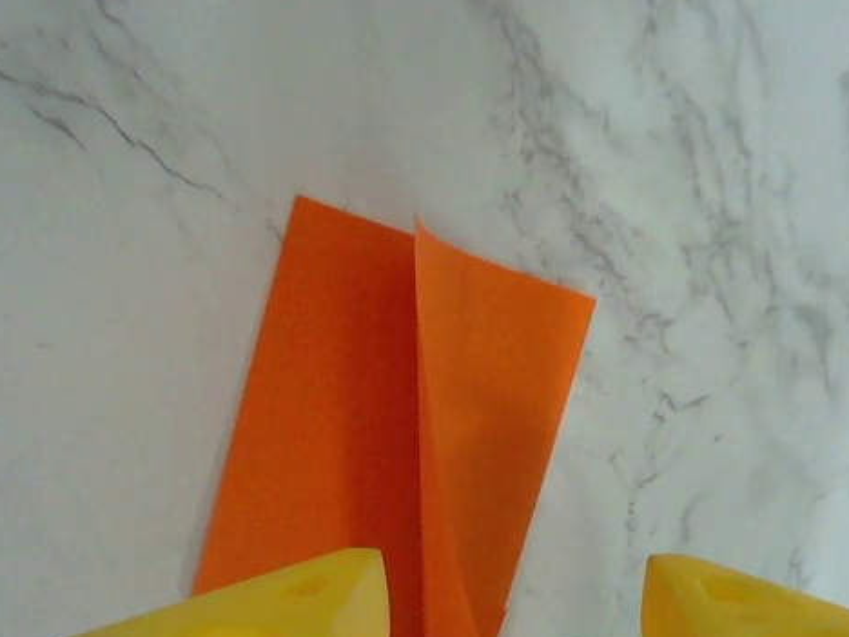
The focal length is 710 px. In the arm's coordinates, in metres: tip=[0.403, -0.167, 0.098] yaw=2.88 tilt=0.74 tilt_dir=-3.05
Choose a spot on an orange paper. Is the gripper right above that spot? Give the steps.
Orange paper: at (412, 371)
Spot straight below the gripper: (265, 416)
Gap right in the image ≈ 0.038 m
Gap up in the image ≈ 0.004 m
Image right, in the arm's axes = (cos(yaw), sin(yaw)) = (cos(2.88), sin(2.88)) = (-0.966, 0.259)
Image up, in the arm's axes = (-sin(yaw), cos(yaw)) = (-0.259, -0.966)
Move = gap right · image right + gap up · image up = 0.038 · (-0.966, 0.259) + 0.004 · (-0.259, -0.966) = (-0.038, 0.006) m
Goal = tip + move = (0.403, -0.167) + (-0.038, 0.006) = (0.365, -0.161) m
Length of the move = √((-0.038)² + 0.006²) = 0.038 m
Lined up (within 0.02 m)? 0.038 ≥ 0.02, so no
